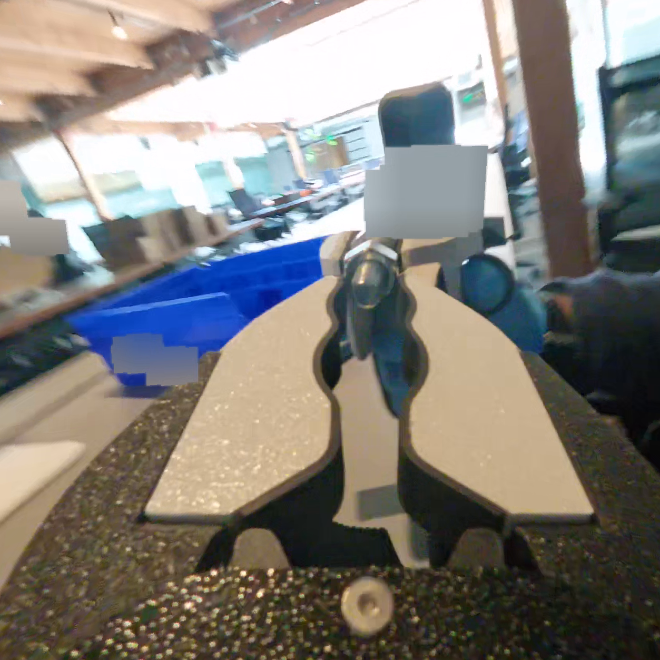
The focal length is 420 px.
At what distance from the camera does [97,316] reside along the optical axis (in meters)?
0.513

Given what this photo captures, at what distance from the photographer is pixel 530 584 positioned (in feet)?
0.162

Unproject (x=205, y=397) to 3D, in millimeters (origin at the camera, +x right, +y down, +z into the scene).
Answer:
(-23, 13, 86)

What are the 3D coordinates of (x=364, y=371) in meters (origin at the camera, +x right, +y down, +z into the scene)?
(0.035, 0.038, 0.393)

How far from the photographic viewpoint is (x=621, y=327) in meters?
0.263

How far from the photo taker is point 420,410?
79mm

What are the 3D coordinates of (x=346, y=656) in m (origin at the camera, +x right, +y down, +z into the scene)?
(0.002, 0.034, 0.046)

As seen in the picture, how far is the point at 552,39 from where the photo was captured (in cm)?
137.2

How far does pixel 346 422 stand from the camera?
1.066ft

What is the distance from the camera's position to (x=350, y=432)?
1.018 ft

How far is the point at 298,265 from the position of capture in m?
0.595

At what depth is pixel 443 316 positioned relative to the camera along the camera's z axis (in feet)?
0.339
